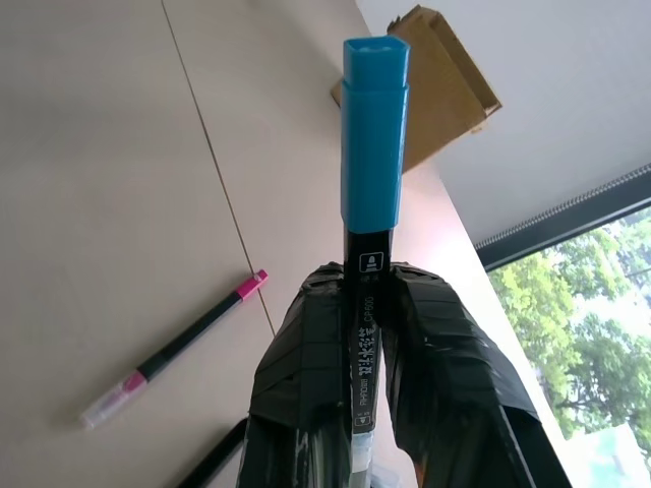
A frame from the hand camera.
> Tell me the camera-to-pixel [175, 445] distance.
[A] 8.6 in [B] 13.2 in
[A]
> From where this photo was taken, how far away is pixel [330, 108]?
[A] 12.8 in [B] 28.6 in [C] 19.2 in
[C]
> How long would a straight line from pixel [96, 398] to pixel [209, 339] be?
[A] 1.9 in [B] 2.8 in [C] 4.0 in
[B]
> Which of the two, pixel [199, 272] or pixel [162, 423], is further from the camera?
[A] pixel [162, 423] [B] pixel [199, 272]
[B]
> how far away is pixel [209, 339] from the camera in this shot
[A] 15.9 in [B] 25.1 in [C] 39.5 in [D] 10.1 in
[D]
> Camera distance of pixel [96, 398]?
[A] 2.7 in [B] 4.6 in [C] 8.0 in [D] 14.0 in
[C]
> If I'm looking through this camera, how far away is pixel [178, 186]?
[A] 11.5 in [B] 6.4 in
[A]
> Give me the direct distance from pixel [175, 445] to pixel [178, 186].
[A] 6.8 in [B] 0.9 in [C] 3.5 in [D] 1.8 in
[A]
